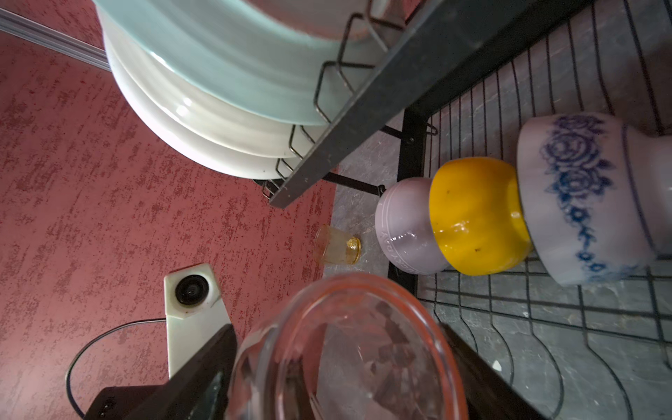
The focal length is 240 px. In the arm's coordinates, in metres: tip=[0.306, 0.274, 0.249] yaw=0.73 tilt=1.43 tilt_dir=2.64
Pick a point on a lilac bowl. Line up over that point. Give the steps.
Lilac bowl: pixel (403, 233)
Going straight down, the gripper lands at: (630, 375)
Error right in the picture: about -0.063 m
Error up in the picture: about 0.123 m
Picture right, in the arm's axes = (cos(yaw), sin(yaw)) = (cos(0.73), sin(0.73)) = (0.745, 0.667)
Picture up, in the arm's axes = (-sin(yaw), cos(yaw)) = (-0.667, 0.745)
Move = error right * picture right + error up * picture up = -0.063 * (0.745, 0.667) + 0.123 * (-0.667, 0.745) = (-0.129, 0.050) m
Target = tip + move = (0.306, 0.274) + (-0.129, 0.050) = (0.177, 0.324) m
Length of the move = sqrt((-0.129)^2 + 0.050^2) = 0.138 m
Lined up before moving (within 0.02 m)? 0.138 >= 0.02, so no
